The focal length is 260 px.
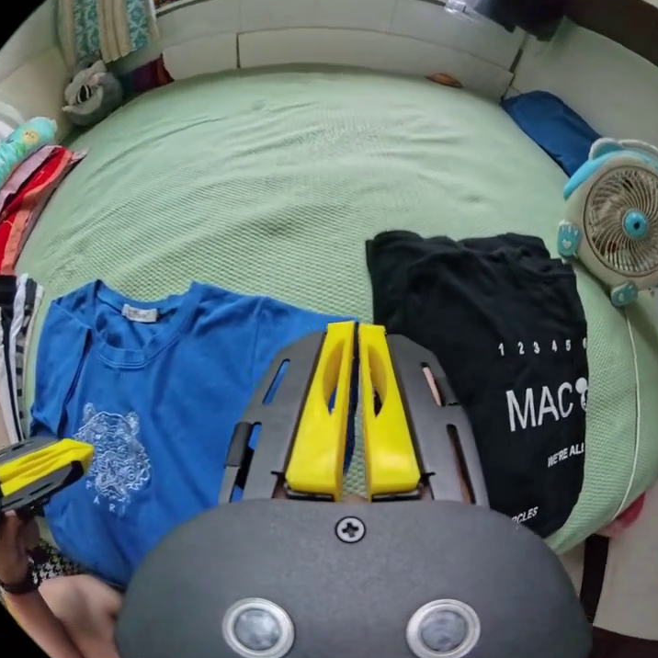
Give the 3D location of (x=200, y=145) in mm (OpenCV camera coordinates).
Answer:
(-310, -420, 476)

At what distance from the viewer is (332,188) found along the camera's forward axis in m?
0.392

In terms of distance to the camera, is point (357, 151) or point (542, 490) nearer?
point (542, 490)

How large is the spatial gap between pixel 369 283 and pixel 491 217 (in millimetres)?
291

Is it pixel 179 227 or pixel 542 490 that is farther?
pixel 179 227

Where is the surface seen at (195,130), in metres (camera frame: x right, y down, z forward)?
(-0.371, -0.520, 0.519)

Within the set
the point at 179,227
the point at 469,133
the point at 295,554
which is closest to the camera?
the point at 295,554

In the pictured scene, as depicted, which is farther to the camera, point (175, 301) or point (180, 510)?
point (175, 301)

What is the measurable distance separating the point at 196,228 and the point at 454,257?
36.5 centimetres

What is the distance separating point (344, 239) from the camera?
35.1 cm

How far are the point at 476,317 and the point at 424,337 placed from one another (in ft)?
0.213

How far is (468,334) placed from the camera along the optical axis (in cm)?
22.2

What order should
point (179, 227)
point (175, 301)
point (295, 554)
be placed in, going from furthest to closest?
point (179, 227), point (175, 301), point (295, 554)

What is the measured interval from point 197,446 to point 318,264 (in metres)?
0.265

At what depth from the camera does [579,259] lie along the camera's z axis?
0.357 m

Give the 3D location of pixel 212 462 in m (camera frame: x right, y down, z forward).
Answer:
(-0.128, 0.140, 0.240)

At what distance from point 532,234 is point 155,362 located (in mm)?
653

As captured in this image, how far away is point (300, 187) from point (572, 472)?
0.574 metres

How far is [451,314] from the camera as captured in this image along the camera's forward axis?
0.224 m

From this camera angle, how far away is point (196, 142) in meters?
0.484

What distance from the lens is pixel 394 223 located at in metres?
0.362

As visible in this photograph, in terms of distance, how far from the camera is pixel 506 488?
0.177 meters

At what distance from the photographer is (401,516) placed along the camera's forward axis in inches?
1.73
